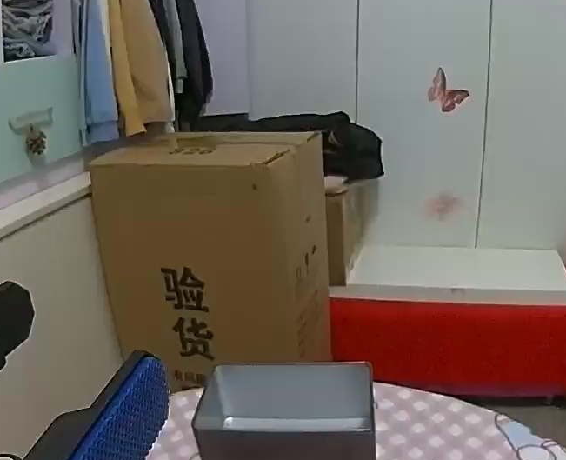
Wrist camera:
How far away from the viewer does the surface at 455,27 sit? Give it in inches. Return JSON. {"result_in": 58.0}
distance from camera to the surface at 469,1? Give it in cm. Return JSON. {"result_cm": 143.1}
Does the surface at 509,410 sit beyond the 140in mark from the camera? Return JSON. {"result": false}
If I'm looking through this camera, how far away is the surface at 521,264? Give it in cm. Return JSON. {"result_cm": 151.5}
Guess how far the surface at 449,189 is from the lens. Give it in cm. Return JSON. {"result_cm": 164.7}
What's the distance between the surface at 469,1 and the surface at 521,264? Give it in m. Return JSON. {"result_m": 0.819}
